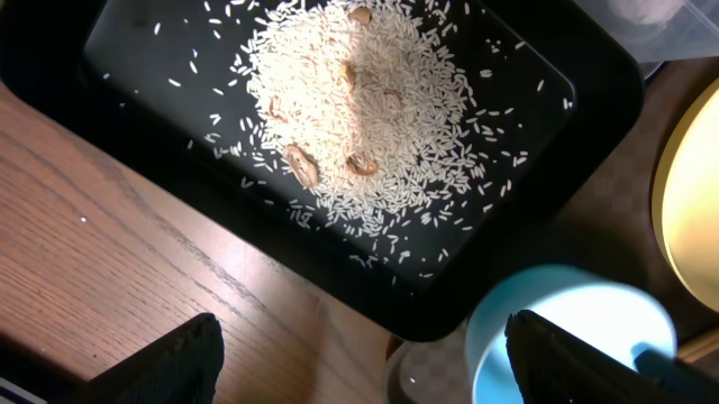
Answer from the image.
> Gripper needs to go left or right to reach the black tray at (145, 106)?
left
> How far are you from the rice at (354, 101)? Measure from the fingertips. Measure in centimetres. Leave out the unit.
14.6
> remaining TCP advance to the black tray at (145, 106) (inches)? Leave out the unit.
5.5
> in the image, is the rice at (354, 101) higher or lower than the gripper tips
higher
